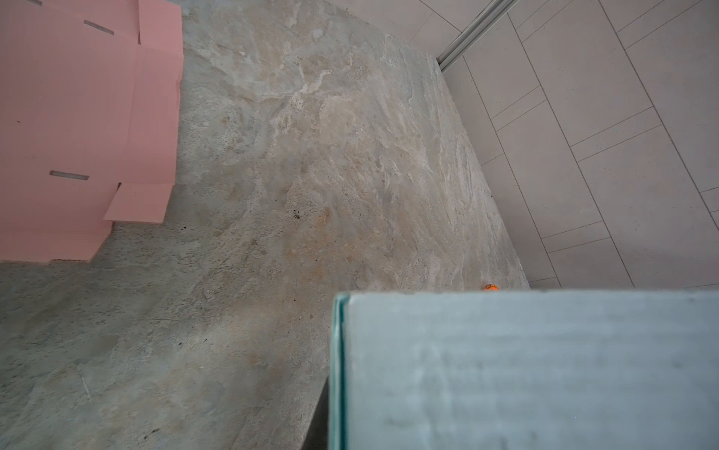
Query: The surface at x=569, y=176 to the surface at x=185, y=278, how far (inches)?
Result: 31.3
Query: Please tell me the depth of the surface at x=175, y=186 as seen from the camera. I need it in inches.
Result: 9.1
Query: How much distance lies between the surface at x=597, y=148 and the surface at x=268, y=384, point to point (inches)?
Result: 30.7
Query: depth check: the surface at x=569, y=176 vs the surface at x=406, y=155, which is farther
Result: surface at x=569, y=176
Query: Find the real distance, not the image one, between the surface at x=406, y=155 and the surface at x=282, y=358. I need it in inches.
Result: 15.3
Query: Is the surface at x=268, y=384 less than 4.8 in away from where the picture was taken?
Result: Nope
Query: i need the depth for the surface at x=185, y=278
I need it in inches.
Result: 8.5
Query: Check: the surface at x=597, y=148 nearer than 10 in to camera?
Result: Nope
